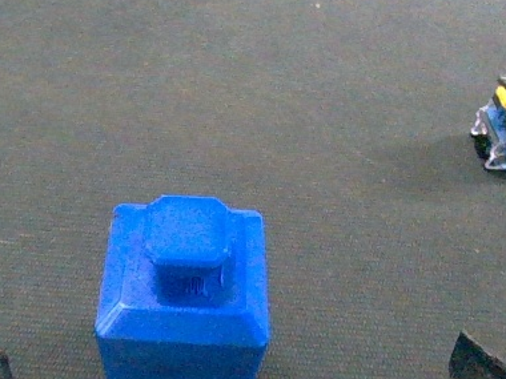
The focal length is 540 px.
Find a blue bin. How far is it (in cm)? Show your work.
Pixel: (183, 323)
Edges: (98, 307), (268, 313)
Apparent size = √((268 − 98)² + (313 − 307)²) = 170 px
Actual size ≈ 4.5 cm
Distance = focal length × actual size ÷ apparent size = 540 × 4.5 ÷ 170 = 14.3 cm
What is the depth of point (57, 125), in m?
0.29
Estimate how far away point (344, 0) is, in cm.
40.2
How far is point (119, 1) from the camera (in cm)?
38.5
